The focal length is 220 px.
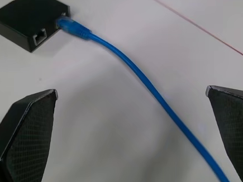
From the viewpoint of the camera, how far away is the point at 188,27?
24.0 cm

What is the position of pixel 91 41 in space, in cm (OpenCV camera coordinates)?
(-2.8, -4.6, 20.3)

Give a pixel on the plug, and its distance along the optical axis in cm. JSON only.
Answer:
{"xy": [70, 26], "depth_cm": 19.6}

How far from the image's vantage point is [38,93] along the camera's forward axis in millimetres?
90

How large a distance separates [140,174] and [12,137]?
4.02 inches

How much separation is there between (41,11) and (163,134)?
148 mm

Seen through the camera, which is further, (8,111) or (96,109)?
(96,109)

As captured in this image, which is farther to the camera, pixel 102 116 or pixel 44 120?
pixel 102 116

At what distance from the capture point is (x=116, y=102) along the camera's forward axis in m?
0.17

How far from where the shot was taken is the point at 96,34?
8.23 inches

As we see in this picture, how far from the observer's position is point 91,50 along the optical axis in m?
0.20

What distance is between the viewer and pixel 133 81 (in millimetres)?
186

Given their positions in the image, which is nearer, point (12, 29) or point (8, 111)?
point (8, 111)

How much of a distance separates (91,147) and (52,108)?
61 millimetres

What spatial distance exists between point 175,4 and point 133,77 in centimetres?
12.7

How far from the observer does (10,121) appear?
0.07 metres

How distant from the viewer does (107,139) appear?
0.15 meters

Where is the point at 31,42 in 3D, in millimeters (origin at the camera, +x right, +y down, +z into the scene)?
(-75, -40, 178)
